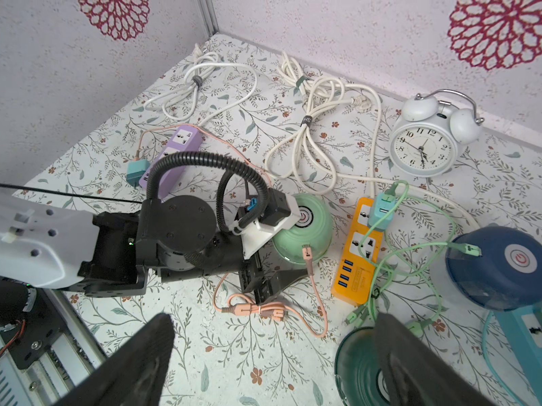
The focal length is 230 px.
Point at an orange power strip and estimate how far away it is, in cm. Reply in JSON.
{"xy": [350, 288], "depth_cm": 33.0}
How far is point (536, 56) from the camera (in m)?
0.387
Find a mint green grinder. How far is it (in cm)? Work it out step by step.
Pixel: (312, 230)
Opposite edges: (291, 262), (321, 200)
Size in pixels = √((321 − 291)² + (262 − 200)²) = 69 px
Real size ≈ 8.7 cm
Distance from the camera = focal length × real size ÷ size in pixels = 230 × 8.7 ÷ 69 = 29.0 cm
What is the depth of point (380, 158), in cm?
46.2
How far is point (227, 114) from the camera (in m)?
0.560
